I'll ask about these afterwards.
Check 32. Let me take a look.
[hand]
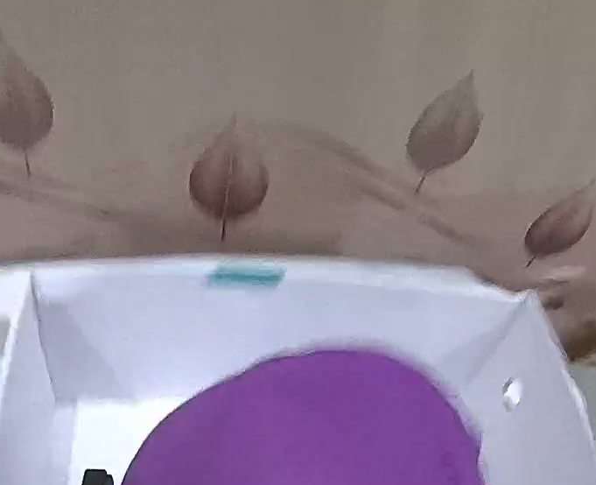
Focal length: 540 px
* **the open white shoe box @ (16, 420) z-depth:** 20.0 cm
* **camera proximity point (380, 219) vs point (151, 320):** point (151, 320)
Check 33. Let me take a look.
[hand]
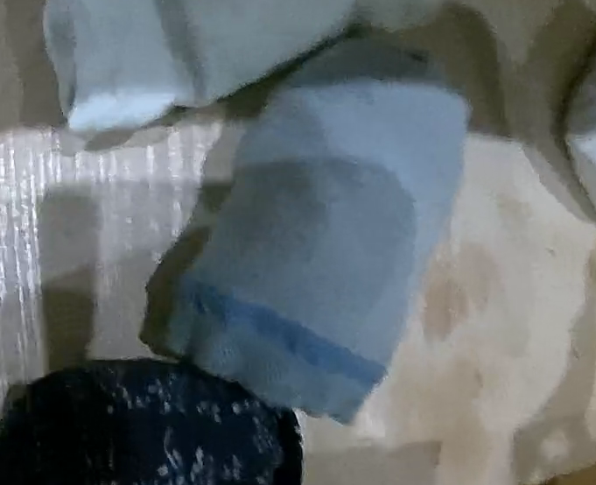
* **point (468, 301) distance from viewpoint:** 17.6 cm
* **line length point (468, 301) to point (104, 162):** 12.2 cm
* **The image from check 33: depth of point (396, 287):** 12.7 cm
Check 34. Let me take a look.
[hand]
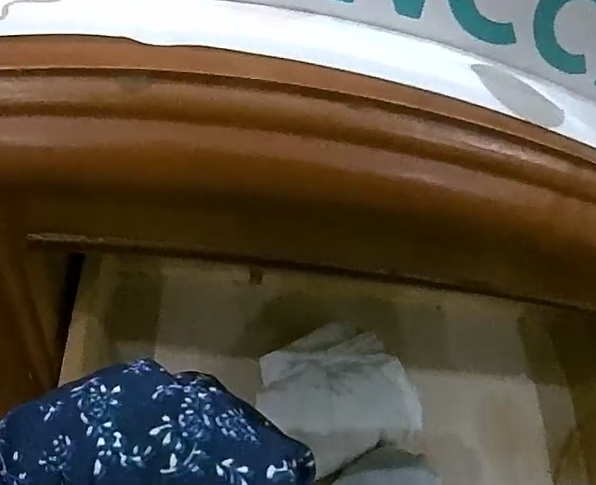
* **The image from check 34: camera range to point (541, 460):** 33.2 cm
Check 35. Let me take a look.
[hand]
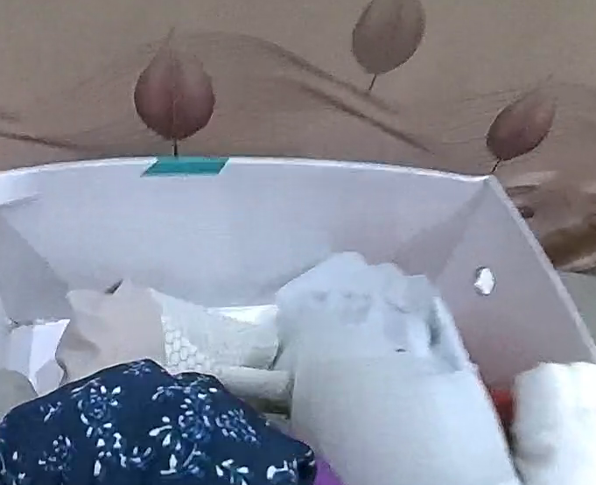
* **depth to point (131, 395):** 8.5 cm
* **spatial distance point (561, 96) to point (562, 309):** 24.6 cm
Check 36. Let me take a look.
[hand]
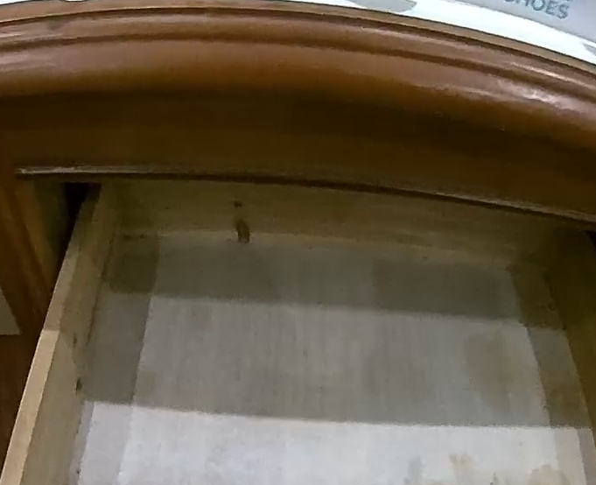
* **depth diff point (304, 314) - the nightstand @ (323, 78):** 19.1 cm
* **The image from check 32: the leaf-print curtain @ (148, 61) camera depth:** 31.1 cm
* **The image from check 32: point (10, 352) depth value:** 19.6 cm
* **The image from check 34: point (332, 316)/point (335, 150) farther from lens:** point (332, 316)
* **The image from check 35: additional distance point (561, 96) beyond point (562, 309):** 16.2 cm
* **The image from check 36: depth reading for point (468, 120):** 18.3 cm
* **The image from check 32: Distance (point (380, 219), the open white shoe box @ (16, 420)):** 32.6 cm
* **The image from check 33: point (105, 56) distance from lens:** 11.6 cm
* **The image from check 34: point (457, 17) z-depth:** 15.8 cm
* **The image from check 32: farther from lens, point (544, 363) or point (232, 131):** point (232, 131)
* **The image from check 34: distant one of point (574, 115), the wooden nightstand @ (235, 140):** point (574, 115)
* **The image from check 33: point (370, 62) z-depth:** 13.0 cm
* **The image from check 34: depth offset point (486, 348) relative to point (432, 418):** 5.0 cm
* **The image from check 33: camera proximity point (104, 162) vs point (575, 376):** point (104, 162)
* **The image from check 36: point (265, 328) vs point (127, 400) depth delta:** 5.3 cm
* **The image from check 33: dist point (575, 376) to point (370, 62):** 14.8 cm
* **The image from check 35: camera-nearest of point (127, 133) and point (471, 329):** point (471, 329)
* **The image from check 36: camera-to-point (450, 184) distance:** 24.0 cm
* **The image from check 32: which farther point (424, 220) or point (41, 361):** point (424, 220)
